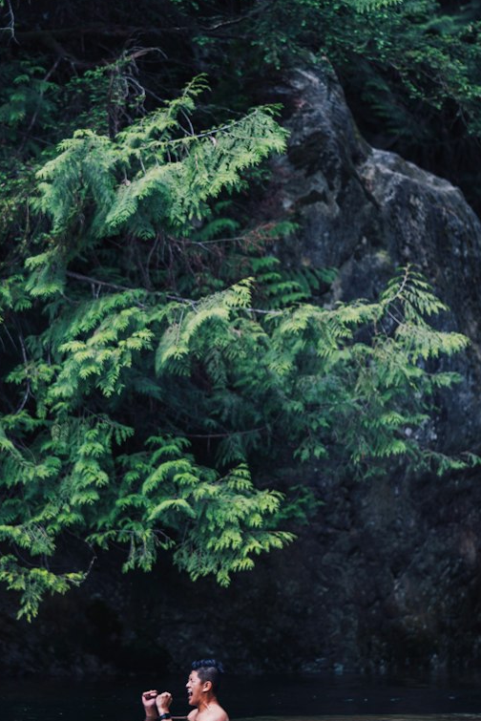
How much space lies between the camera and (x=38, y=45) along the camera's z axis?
19.4 metres

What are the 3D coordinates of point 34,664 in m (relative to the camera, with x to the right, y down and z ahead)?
(-2.34, 3.46, 17.76)

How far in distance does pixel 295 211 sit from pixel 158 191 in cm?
460

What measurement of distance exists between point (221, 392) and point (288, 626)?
3593 mm

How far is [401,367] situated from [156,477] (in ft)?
8.86

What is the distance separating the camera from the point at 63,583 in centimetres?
1531

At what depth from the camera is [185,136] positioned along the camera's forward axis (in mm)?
16694

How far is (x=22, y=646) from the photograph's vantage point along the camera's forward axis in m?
17.8

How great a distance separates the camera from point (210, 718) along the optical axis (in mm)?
12604

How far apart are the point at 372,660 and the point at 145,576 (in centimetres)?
301

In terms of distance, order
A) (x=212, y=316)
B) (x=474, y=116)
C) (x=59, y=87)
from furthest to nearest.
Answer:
(x=474, y=116)
(x=59, y=87)
(x=212, y=316)

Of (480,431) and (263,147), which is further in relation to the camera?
(480,431)

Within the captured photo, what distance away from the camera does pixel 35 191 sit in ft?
53.2

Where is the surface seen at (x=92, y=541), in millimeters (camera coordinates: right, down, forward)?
(-1516, 1852, 15942)

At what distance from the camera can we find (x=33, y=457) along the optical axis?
15.8 meters

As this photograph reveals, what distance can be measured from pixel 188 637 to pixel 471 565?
154 inches

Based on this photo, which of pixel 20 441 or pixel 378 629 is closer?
pixel 20 441

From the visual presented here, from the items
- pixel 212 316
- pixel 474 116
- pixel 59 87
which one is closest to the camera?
pixel 212 316

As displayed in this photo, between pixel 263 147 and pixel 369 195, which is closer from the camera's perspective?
pixel 263 147

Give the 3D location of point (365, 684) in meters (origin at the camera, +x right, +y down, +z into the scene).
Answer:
(1.35, 3.48, 16.90)

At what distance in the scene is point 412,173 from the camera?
21.4 metres

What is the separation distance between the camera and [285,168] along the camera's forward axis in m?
19.6

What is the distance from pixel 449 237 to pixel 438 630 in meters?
5.14
